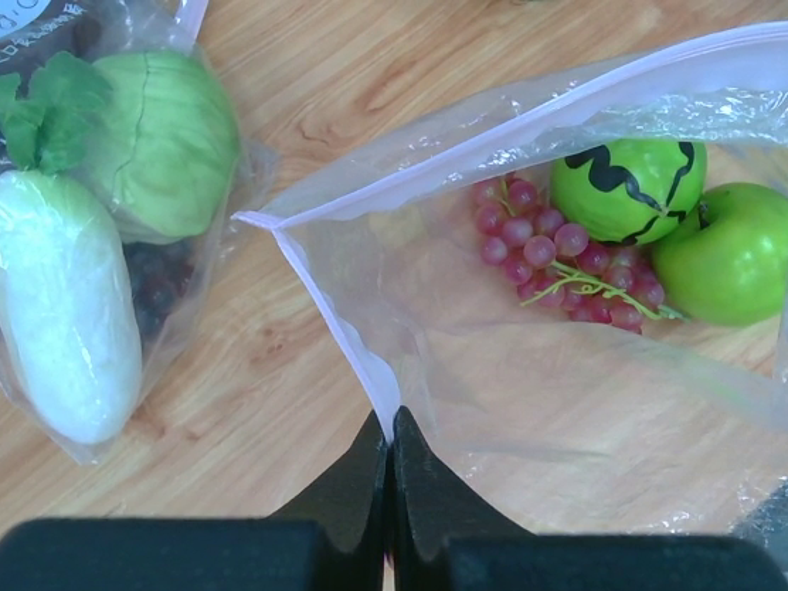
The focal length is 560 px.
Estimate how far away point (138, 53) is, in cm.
26.1
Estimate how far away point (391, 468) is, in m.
0.104
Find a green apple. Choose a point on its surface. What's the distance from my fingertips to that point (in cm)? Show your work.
Where the fingertips would meet: at (390, 420), depth ≈ 14.9 cm
Green apple: at (720, 265), depth ≈ 29.2 cm
Forward = object depth − fingertip depth = 29.2 − 14.9 = 14.3 cm
Right of the fingertips ≈ 17.5 cm
Down from the fingertips ≈ -6.2 cm
Distance = √(forward² + right² + down²) = √(14.3² + 17.5² + (-6.2)²) = 23.4 cm
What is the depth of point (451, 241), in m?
0.343
